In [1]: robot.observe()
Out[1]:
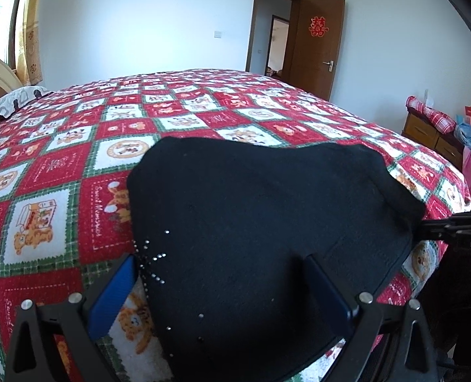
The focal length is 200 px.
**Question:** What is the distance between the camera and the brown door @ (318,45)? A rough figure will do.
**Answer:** approximately 2046 mm

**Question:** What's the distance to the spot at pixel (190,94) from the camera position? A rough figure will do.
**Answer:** approximately 535 mm

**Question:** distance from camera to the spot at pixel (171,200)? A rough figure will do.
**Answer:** approximately 112 mm

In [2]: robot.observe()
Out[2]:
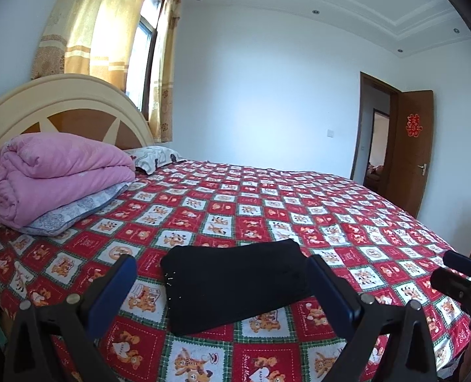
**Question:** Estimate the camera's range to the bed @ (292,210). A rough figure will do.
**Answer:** approximately 762 mm

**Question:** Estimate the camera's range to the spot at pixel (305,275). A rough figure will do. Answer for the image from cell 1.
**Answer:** approximately 98 mm

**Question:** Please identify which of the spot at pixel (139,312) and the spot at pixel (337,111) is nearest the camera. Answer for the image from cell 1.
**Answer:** the spot at pixel (139,312)

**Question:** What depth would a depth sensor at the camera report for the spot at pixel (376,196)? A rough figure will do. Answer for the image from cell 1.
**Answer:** approximately 162 mm

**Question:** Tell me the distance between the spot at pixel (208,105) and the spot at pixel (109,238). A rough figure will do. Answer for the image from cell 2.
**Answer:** approximately 2247 mm

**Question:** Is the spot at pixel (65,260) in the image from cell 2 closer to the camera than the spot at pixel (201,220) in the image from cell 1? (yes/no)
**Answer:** no

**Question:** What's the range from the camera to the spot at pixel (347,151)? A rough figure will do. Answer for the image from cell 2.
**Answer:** approximately 2453 mm

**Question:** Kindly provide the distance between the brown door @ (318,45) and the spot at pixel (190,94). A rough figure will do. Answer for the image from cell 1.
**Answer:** approximately 2607 mm

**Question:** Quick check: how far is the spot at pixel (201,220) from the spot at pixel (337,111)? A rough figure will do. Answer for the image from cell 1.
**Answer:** approximately 732 mm

